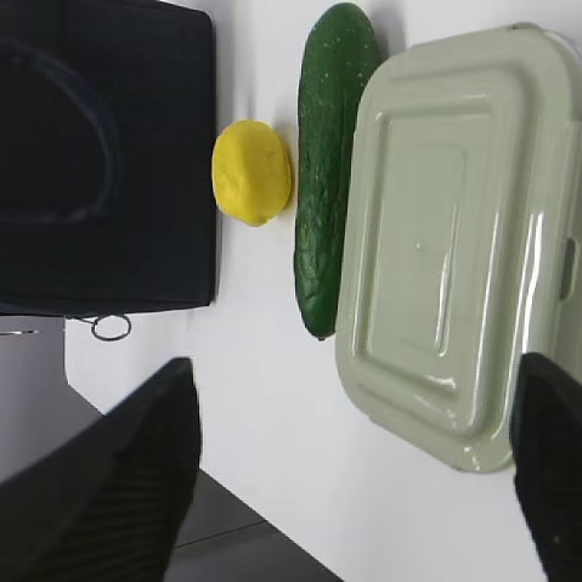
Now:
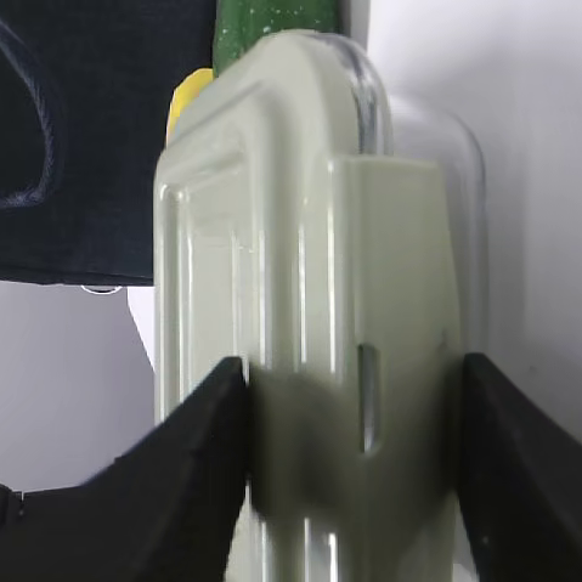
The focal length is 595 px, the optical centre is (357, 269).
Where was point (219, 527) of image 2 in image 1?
on the gripper
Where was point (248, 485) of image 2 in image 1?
on the gripper
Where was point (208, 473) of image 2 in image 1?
on the gripper
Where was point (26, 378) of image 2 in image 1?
out of view
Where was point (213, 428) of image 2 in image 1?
on the gripper
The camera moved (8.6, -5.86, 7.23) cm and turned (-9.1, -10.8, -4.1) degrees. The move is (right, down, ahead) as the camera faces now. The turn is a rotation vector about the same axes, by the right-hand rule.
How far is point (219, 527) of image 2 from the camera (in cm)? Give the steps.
Match in image 1: it moves with the camera, so can't triangulate
Depth by eye ~ 9.2 cm
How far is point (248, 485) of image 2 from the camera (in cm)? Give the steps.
Match in image 1: it moves with the camera, so can't triangulate
Depth by eye ~ 10.9 cm
